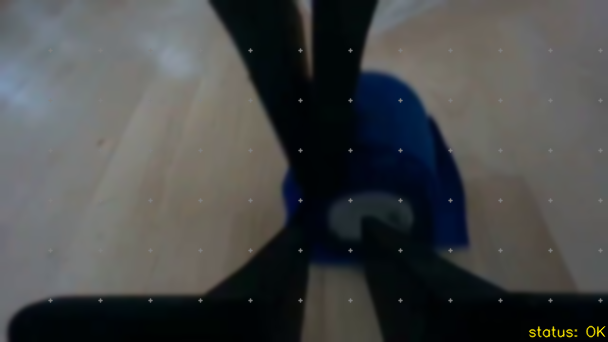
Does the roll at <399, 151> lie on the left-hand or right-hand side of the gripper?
Relative to the gripper, the roll at <399, 151> is on the right.
